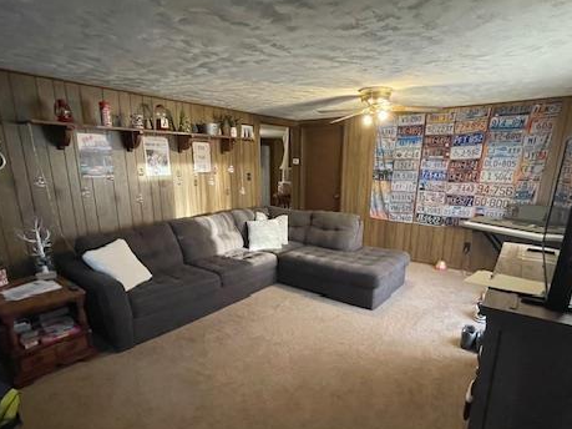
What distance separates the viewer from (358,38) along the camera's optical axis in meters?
1.90

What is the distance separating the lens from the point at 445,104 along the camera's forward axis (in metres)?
4.02

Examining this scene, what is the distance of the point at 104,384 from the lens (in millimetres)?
2028

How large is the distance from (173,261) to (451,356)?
2.71 metres

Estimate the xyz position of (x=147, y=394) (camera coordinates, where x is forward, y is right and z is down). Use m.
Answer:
(1.93, -0.88, 1.15)

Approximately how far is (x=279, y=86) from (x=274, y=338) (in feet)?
7.44

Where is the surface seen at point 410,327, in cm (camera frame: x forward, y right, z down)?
(275, 113, 102)

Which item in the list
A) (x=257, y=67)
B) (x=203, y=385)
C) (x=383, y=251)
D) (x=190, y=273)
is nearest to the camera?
(x=203, y=385)

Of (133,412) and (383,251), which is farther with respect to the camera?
(383,251)

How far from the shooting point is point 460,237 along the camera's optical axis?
4290 millimetres

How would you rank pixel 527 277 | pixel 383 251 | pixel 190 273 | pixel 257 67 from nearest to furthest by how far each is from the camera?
pixel 527 277 → pixel 257 67 → pixel 190 273 → pixel 383 251

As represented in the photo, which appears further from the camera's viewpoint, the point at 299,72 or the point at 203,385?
the point at 299,72

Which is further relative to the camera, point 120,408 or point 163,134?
point 163,134

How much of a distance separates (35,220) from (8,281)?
1.79 feet

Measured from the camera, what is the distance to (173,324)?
2.72m

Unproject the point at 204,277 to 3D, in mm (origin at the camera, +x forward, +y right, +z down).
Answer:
(2993, -766, 612)

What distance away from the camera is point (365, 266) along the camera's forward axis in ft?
10.7

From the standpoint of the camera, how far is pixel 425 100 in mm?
3815

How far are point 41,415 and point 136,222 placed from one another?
2.03 metres

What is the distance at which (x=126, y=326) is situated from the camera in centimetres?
240

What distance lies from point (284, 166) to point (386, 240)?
2.50 meters

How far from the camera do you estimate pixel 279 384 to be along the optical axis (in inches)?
79.0

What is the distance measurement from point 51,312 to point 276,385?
1810 millimetres
